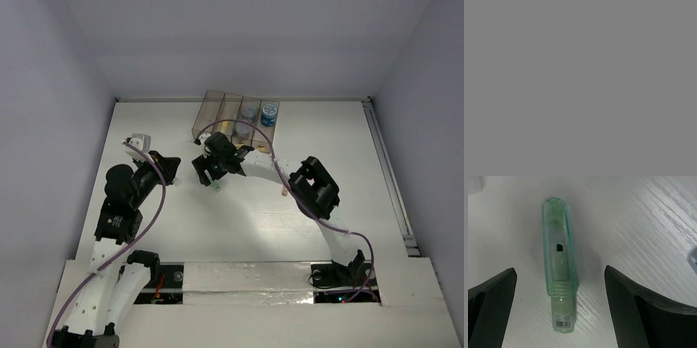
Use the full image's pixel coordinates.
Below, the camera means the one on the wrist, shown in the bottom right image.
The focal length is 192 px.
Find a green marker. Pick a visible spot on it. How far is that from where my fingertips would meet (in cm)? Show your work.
Where the fingertips would meet: at (560, 271), depth ≈ 14.9 cm
Green marker: at (558, 269), depth ≈ 16.1 cm
Ahead = object depth - fingertip depth = 16.1 - 14.9 = 1.2 cm
Right of the fingertips ≈ -0.1 cm
Down from the fingertips ≈ 0.0 cm
Total distance = sqrt(ahead^2 + right^2 + down^2) = sqrt(1.2^2 + (-0.1)^2 + 0.0^2) = 1.2 cm
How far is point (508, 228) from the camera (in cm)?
17.4
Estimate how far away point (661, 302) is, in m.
0.079
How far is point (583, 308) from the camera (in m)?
0.173
